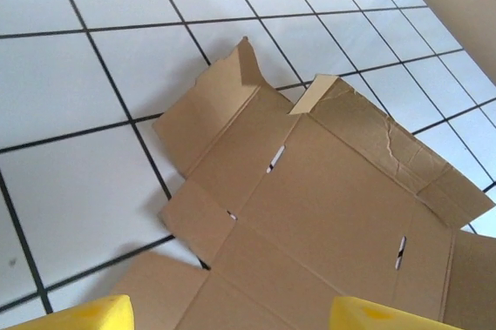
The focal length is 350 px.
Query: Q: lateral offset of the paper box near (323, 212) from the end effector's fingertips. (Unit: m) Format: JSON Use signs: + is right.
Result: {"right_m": 0.085}
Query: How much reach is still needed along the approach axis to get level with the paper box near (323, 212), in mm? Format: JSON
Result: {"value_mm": 198}
